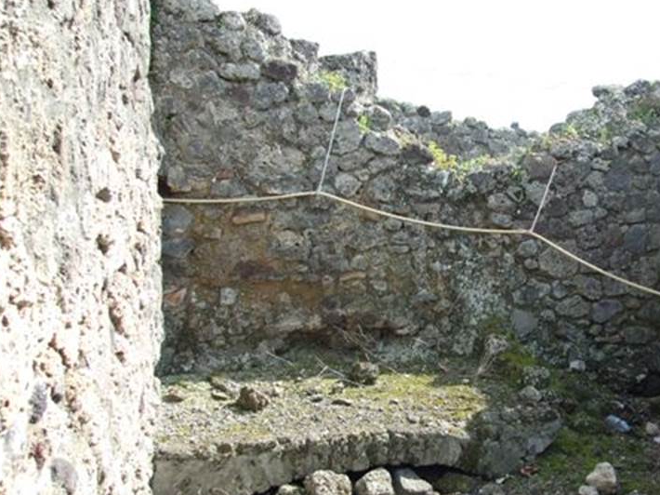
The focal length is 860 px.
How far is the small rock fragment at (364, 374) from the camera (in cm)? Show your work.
Endpoints: (348, 373), (380, 373)
Physical size ≈ 16.9 cm
Size in the image = 380 − 348 = 32 px
Distance = focal length × physical size / size in the image = 860 × 16.9 / 32 = 454.2 cm
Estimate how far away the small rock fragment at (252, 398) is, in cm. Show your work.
Endpoints: (235, 401), (269, 401)
Physical size ≈ 16.2 cm
Size in the image = 269 − 235 = 34 px
Distance = focal length × physical size / size in the image = 860 × 16.2 / 34 = 409.8 cm
